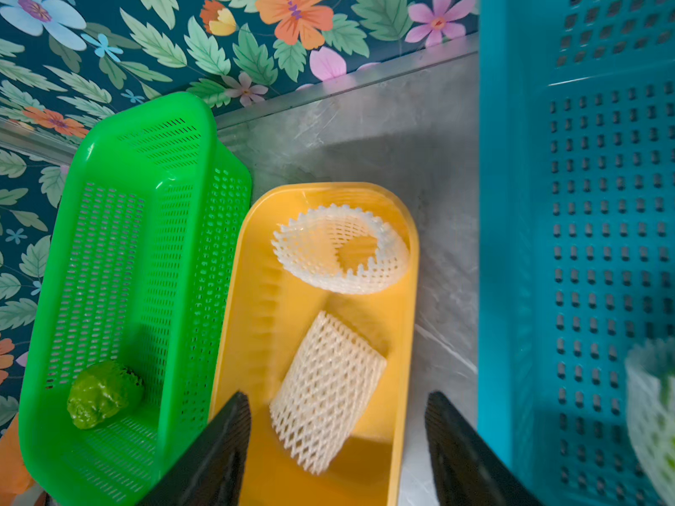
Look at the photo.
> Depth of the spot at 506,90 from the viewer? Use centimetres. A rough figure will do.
14
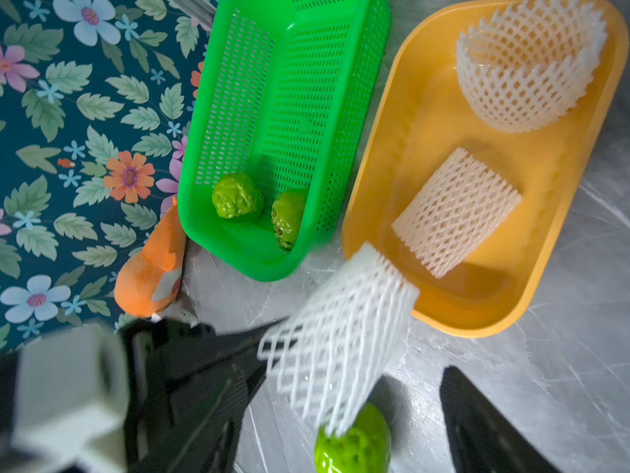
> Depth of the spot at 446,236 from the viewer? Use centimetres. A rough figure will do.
23
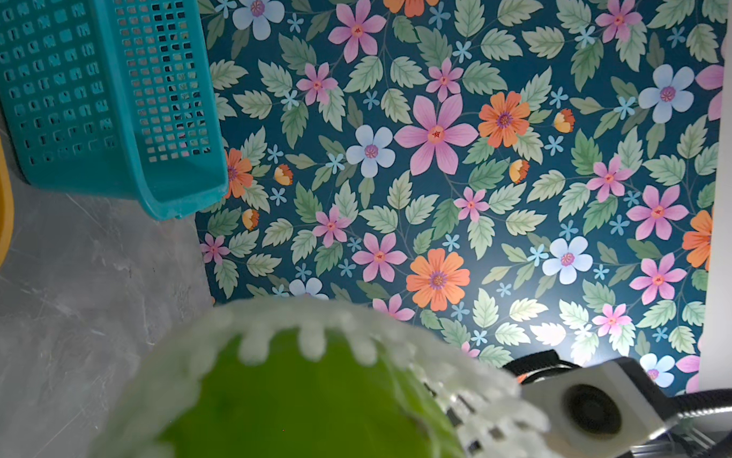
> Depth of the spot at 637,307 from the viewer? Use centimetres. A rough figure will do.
82
